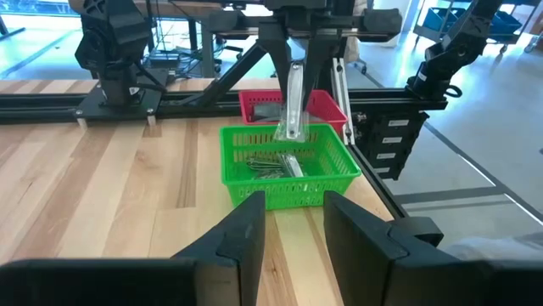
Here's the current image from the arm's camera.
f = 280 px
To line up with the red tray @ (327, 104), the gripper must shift right.
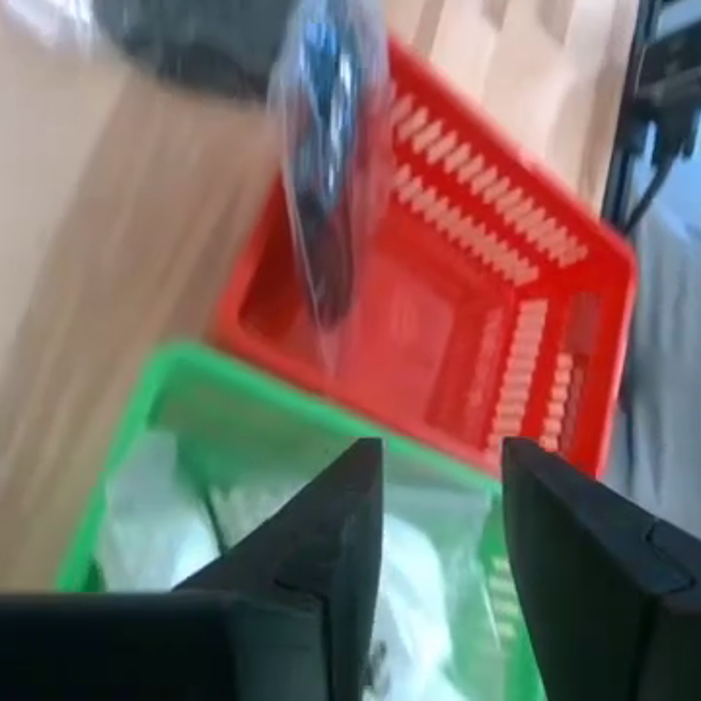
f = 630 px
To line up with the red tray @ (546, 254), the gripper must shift right.
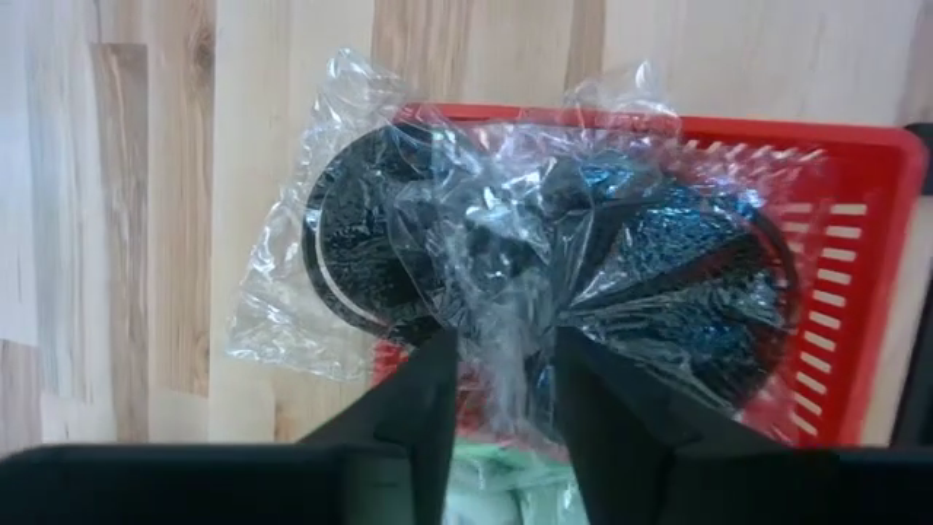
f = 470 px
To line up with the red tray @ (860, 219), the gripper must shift right.
